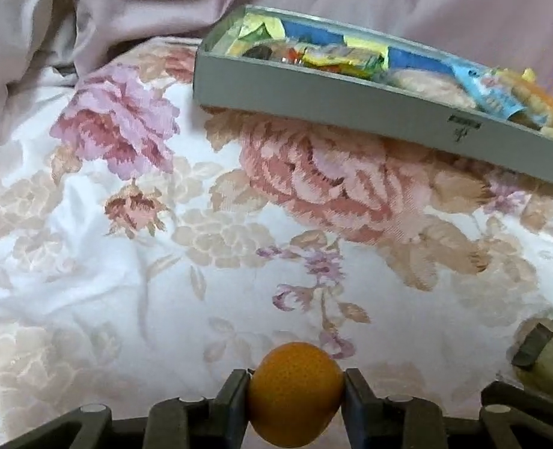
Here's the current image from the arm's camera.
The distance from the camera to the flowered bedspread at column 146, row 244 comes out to 265 mm.
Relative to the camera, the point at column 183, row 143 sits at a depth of 329 mm.
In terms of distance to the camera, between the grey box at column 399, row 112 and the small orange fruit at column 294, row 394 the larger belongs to the grey box.
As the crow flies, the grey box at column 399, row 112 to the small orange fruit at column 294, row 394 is 212 mm.
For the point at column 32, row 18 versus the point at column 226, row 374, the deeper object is the point at column 32, row 18.
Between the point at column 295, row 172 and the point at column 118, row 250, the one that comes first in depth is the point at column 118, row 250.
